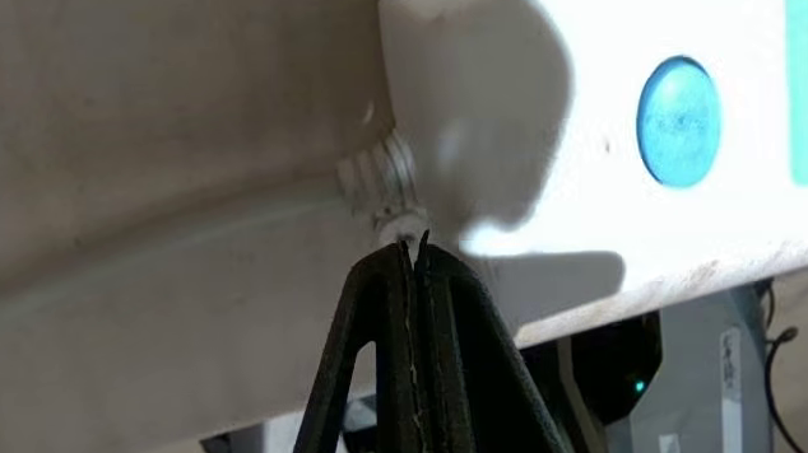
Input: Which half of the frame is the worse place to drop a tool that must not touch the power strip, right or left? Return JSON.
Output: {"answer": "right"}
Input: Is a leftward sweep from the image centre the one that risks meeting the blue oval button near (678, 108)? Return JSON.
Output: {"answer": "no"}
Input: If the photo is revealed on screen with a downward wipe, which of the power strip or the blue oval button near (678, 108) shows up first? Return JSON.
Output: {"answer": "the power strip"}
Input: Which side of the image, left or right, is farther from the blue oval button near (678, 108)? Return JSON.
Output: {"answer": "left"}
